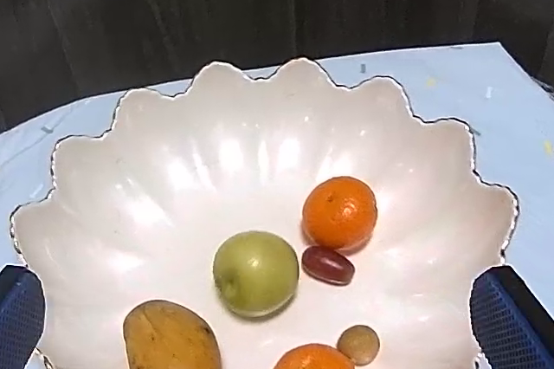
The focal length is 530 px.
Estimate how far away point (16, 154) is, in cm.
41.6
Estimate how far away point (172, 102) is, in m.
0.369
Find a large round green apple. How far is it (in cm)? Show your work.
Pixel: (255, 264)
Edge pixels: (213, 274), (298, 274)
Apparent size = 298 - 213 = 85 px
Physical size ≈ 4.7 cm
Distance from the camera = focal length · physical size / apparent size = 530 · 4.7 / 85 = 29.3 cm
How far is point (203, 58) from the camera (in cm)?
65.8
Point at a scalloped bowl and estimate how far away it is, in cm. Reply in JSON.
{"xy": [140, 205], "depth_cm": 35.0}
